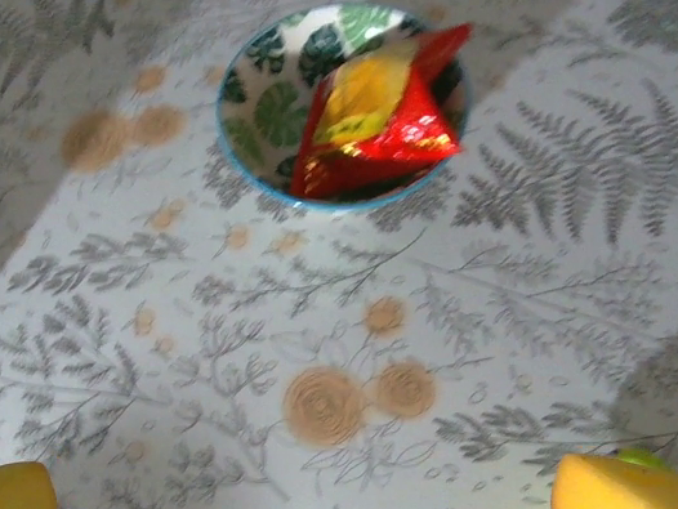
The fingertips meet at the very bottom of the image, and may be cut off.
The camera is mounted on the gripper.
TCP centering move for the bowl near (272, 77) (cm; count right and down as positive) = (-1, -6)
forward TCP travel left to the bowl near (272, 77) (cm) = 23
